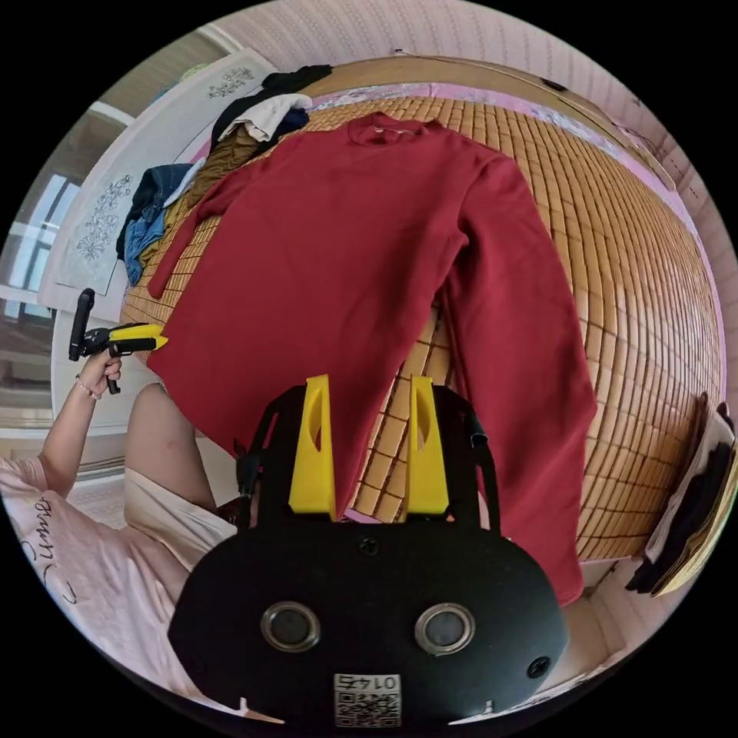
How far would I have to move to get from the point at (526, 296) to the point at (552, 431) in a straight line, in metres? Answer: 0.137 metres
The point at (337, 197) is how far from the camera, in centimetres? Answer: 23.7 centimetres
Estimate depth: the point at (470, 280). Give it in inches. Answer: 7.5 inches
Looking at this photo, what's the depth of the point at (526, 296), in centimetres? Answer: 17.4 centimetres
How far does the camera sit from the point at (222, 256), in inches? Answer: 11.1 inches
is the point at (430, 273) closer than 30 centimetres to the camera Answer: yes
